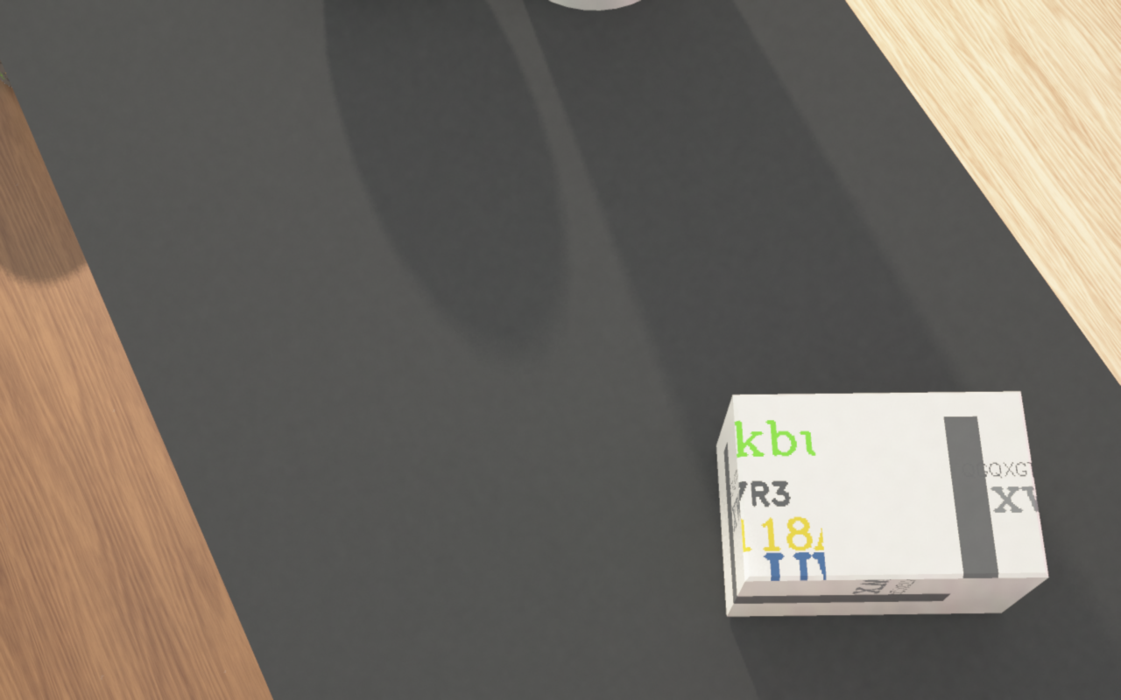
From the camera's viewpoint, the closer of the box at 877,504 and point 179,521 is the box at 877,504.
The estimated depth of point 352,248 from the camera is 35 centimetres.
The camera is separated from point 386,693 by 31 centimetres.
